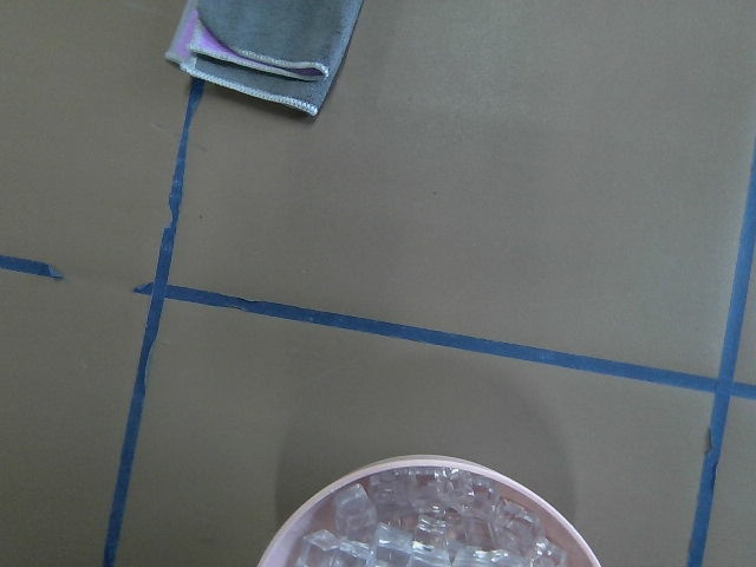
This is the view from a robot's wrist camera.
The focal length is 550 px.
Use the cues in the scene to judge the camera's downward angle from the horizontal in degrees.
86

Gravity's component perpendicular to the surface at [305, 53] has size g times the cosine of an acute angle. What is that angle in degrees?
14

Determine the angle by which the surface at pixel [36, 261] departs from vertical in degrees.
90

